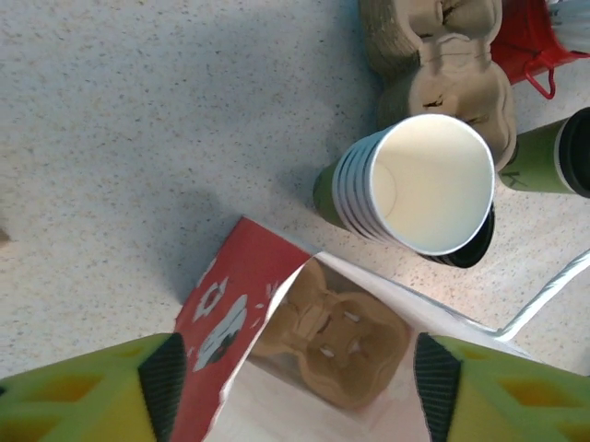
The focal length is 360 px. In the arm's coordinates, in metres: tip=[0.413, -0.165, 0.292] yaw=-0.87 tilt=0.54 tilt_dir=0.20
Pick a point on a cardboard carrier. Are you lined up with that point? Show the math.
Cardboard carrier: at (332, 342)
Where the gripper would land: (224, 253)
Gap right in the image ≈ 0.105 m
Gap up in the image ≈ -0.088 m
Image right, in the arm's axes = (cos(yaw), sin(yaw)) = (cos(-0.87), sin(-0.87)) = (0.645, -0.764)
Image up, in the arm's axes = (-sin(yaw), cos(yaw)) = (0.764, 0.645)
Move = gap right × image right + gap up × image up = 0.105 × (0.645, -0.764) + (-0.088) × (0.764, 0.645) = (0.000, -0.137) m
Target = tip + move = (0.413, -0.165) + (0.000, -0.137) = (0.413, -0.302) m
Distance to move = √(0.000² + (-0.137)²) = 0.137 m
Lined up (within 0.02 m)? 0.137 ≥ 0.02, so no
